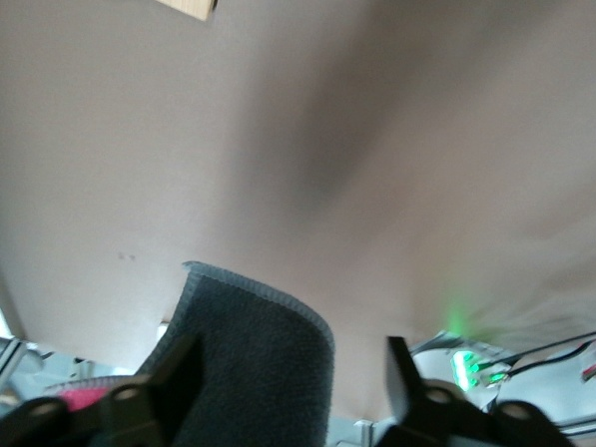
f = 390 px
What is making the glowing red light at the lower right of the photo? The glowing light at the lower right is green, not red, and it comes from what looks like a small electronic device with cables.
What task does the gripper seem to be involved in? Handling a piece of fabric
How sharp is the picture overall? Somewhat soft and blurry
Where does the cloth at [256, 367] sit laterally compared with the fingertips, in millimeters? left: 15 mm
